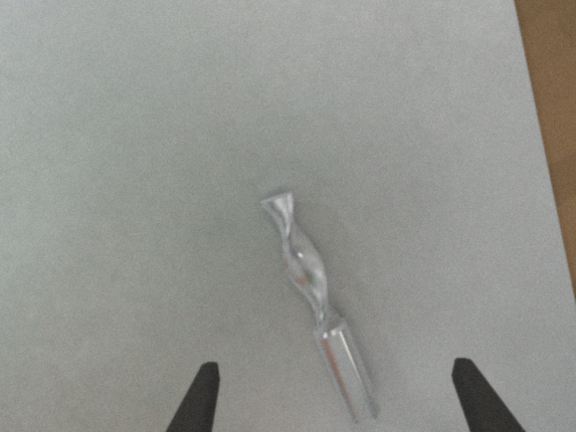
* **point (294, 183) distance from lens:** 0.164 meters.
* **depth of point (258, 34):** 0.151 meters.
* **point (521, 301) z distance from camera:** 0.174 meters.
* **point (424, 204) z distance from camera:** 0.165 meters.
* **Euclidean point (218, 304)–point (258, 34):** 0.092 meters.
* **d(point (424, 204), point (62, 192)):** 0.121 meters.
